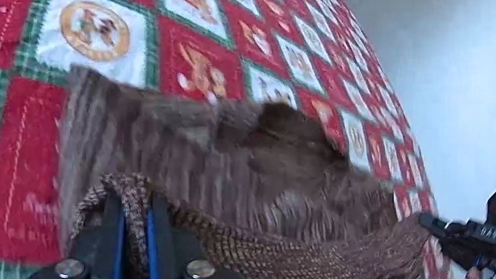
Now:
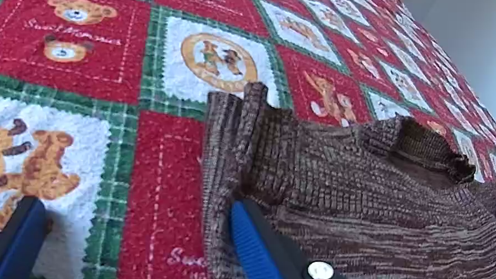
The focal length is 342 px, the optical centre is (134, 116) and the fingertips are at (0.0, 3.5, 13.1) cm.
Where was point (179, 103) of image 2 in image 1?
[47, 70]
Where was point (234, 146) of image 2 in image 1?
[82, 114]
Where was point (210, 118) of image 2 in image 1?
[71, 87]
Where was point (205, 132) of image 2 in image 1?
[66, 97]
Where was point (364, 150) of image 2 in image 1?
[221, 128]
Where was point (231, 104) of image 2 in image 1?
[90, 78]
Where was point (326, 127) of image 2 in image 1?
[187, 101]
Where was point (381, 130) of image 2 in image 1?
[242, 111]
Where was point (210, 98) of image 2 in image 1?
[73, 70]
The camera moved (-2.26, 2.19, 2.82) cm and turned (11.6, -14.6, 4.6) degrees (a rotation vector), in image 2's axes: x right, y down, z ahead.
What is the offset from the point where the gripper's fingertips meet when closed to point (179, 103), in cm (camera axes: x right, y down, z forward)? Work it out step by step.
Same point in image 1: (47, 70)
Lens distortion: too large to triangulate
Estimated depth ≈ 16.7 cm
Right of the camera = (x − centre x) × depth / focal length = (179 − 134) × 16.7 / 342 = 2.2 cm
Down from the camera = (y − centre y) × depth / focal length = (103 − 116) × 16.7 / 342 = -0.6 cm
From the fingertips = (right, down, depth) − fingertips = (2.2, -0.6, 16.7) − (0.0, 3.5, 13.1) = (2.2, -4.1, 3.6) cm
Between the fingers? no
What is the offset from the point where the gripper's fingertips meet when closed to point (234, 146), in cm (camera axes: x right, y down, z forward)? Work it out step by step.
Same point in image 1: (82, 114)
Lens distortion: small
With the camera's turn undone = (82, 114) rotated by (-11.6, 14.6, -4.6) degrees = (173, 185)
Shift in x = 173 − 234 = -61 px
Pixels from centre = 173 − 134 = 39 px
Depth = (focal length × move right − pixels from centre × move ahead) / shift = (342 × (-2.26) − 39 × 2.82) / (-61) = (-772.92 − 109.98) / (-61) = -882.9 / (-61) = 14.5 cm
Right of the camera = (x − centre x) × depth / focal length = (234 − 134) × 14.5 / 342 = 4.2 cm
Down from the camera = (y − centre y) × depth / focal length = (146 − 116) × 14.5 / 342 = 1.3 cm
From the fingertips = (right, down, depth) − fingertips = (4.2, 1.3, 14.5) − (0.0, 3.5, 13.1) = (4.2, -2.2, 1.4) cm
Between the fingers? no
